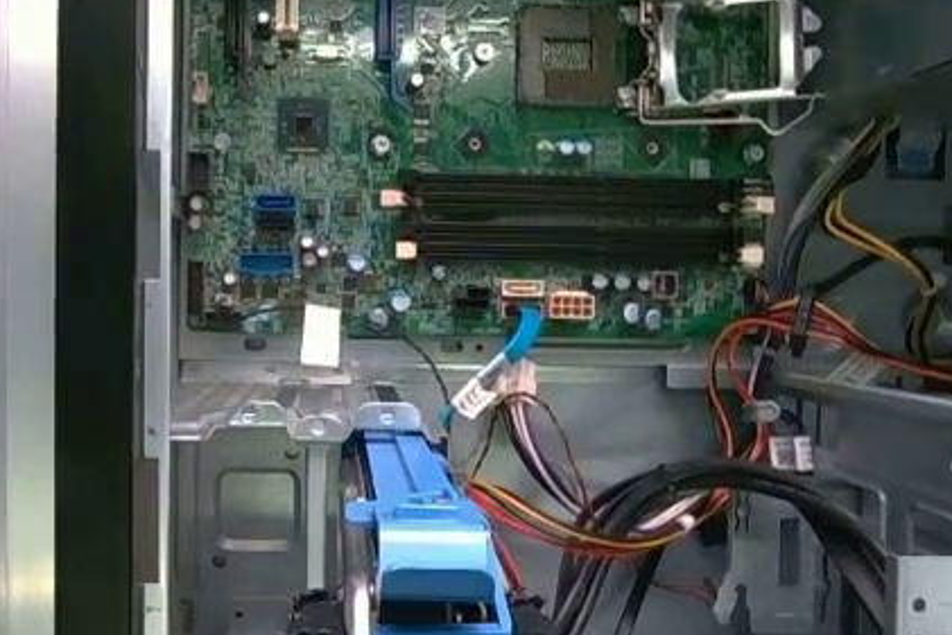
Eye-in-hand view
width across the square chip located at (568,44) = 41 millimeters
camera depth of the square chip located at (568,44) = 380 millimeters
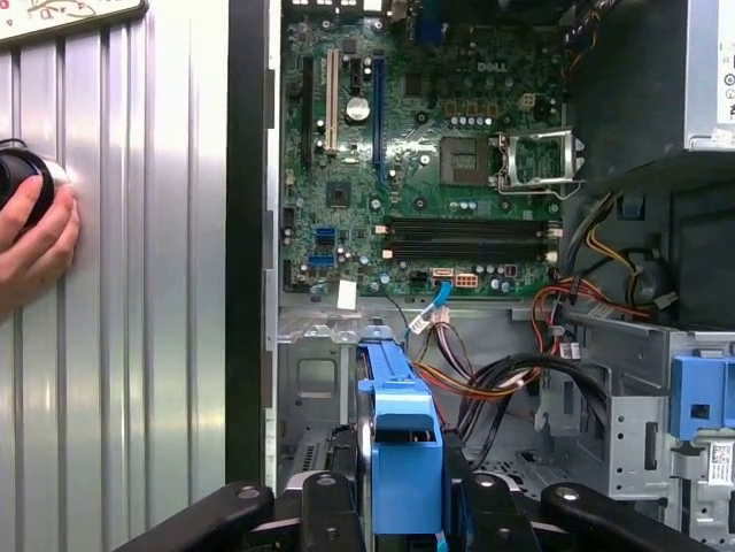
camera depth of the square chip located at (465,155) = 406 millimeters
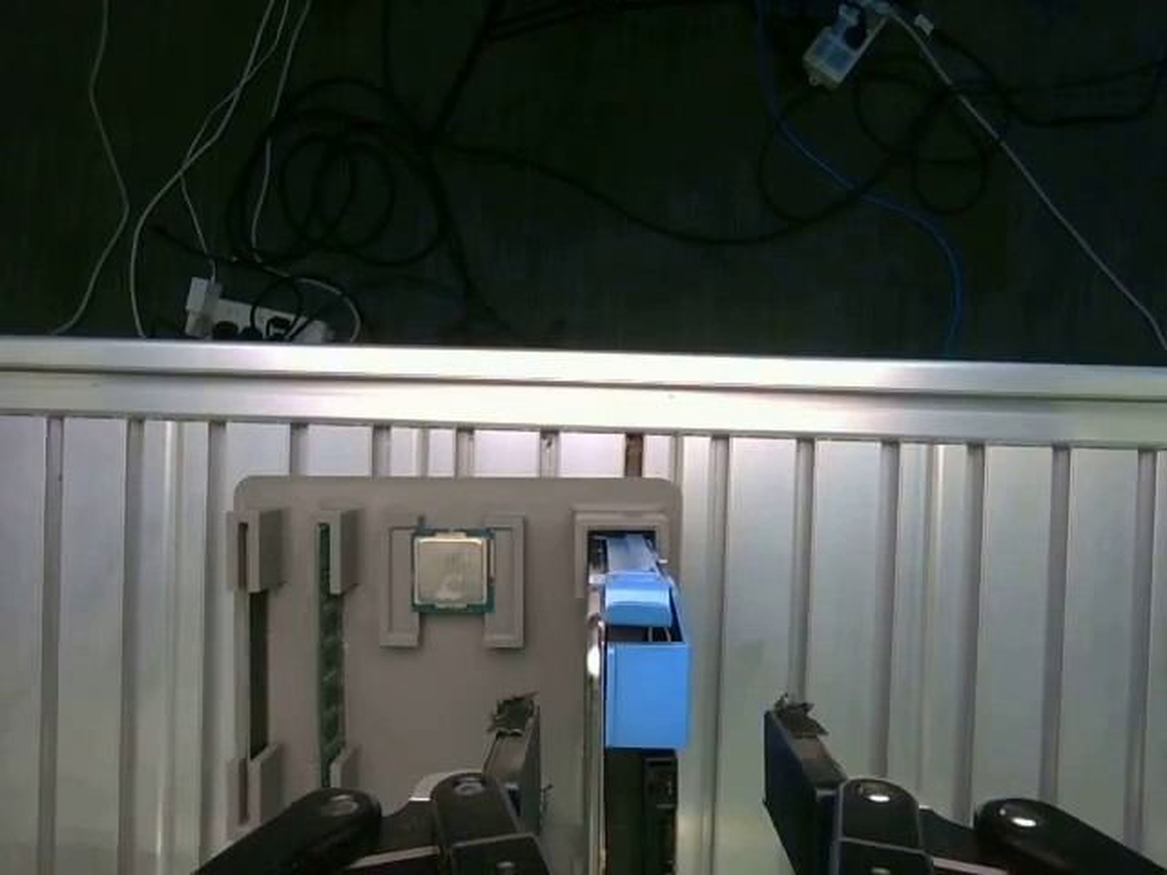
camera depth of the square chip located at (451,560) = 318 millimeters
